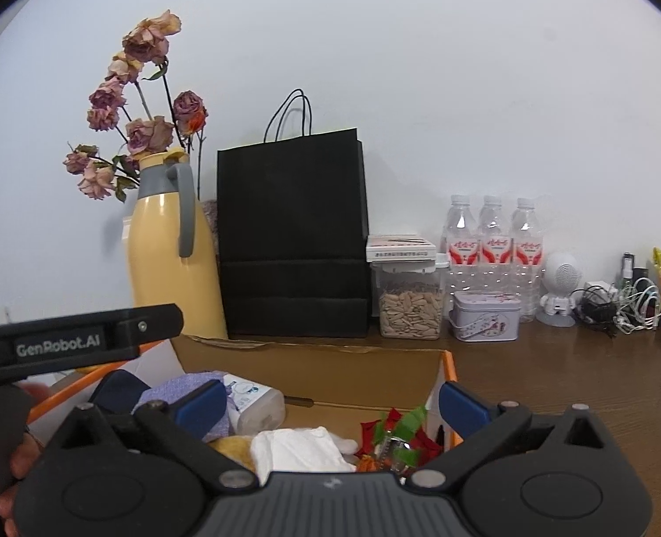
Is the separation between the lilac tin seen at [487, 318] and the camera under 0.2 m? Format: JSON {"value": false}
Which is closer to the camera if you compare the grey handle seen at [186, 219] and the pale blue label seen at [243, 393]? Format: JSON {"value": "pale blue label"}
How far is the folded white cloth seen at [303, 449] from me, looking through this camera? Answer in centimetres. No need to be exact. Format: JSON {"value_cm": 18}
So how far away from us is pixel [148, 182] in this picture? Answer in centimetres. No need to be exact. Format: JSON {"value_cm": 42}
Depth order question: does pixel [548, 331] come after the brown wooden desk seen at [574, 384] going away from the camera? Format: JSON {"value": true}
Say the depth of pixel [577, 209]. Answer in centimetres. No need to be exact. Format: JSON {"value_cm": 51}
